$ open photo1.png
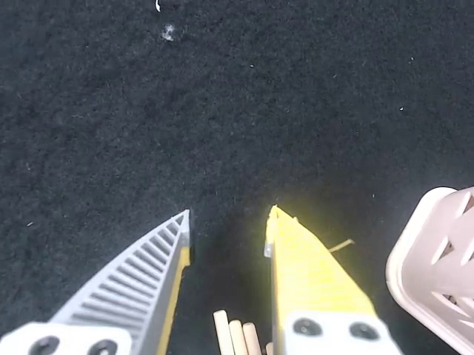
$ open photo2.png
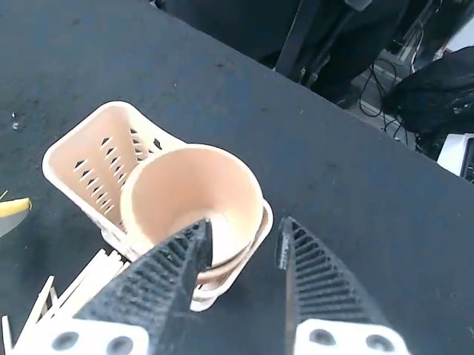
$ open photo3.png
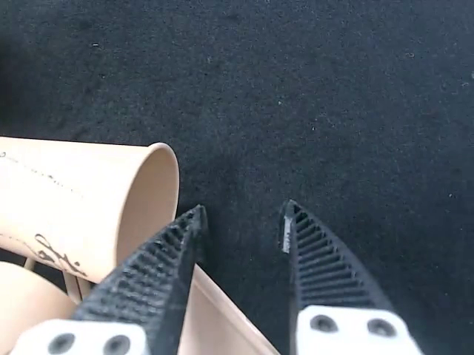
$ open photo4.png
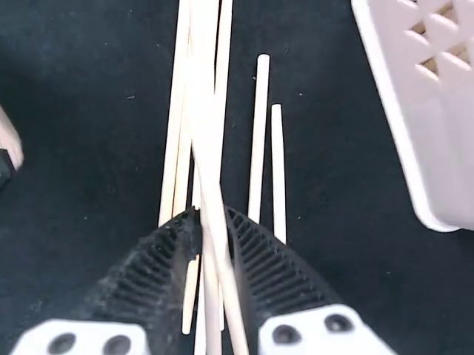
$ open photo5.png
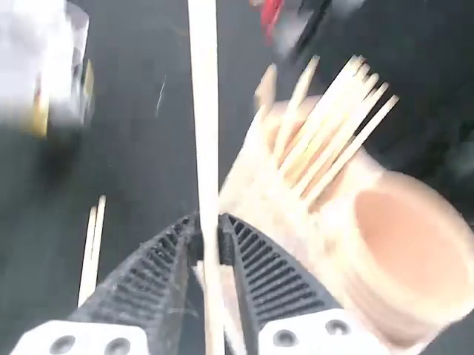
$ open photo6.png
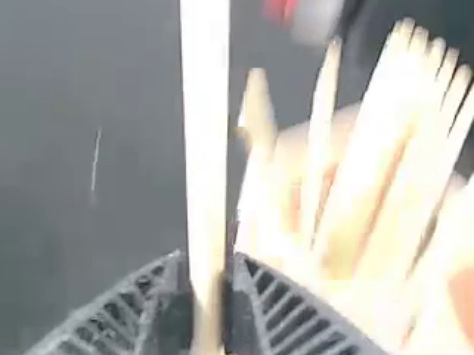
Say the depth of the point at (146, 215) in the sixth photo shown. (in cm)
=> 41 centimetres
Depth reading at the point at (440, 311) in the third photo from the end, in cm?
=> 18 centimetres
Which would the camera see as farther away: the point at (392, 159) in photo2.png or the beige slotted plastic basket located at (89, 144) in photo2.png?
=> the point at (392, 159) in photo2.png
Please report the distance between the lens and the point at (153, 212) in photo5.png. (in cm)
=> 32 centimetres
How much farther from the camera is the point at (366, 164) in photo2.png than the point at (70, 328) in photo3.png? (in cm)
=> 37 centimetres
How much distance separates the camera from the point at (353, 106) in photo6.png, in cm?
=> 52 centimetres
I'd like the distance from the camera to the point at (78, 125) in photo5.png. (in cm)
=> 34 centimetres
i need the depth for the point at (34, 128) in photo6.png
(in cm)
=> 44 centimetres
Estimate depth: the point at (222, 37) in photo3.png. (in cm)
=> 25 centimetres
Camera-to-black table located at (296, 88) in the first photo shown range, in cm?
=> 19 centimetres
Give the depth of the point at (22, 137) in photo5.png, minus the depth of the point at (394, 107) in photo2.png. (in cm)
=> -108 centimetres
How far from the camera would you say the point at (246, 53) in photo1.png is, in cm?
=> 19 centimetres
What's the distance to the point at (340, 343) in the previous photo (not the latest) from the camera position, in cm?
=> 7 centimetres
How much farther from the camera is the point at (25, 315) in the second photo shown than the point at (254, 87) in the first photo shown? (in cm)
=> 14 centimetres
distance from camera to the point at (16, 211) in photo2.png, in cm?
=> 29 centimetres
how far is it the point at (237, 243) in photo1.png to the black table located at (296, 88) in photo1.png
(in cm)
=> 9 centimetres
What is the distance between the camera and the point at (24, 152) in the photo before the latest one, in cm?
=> 31 centimetres
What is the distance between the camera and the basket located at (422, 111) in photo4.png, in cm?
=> 16 centimetres
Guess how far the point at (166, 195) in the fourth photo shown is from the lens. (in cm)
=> 16 centimetres
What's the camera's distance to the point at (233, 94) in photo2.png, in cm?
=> 46 centimetres
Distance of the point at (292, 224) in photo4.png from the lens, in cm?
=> 17 centimetres
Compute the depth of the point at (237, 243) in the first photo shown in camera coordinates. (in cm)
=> 16 centimetres
